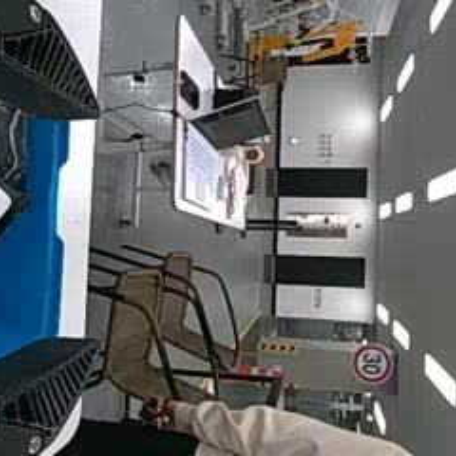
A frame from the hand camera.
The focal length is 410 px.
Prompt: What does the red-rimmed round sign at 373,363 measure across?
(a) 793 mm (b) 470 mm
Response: b

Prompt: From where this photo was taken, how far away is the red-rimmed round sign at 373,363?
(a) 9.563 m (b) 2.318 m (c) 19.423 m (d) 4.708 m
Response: d

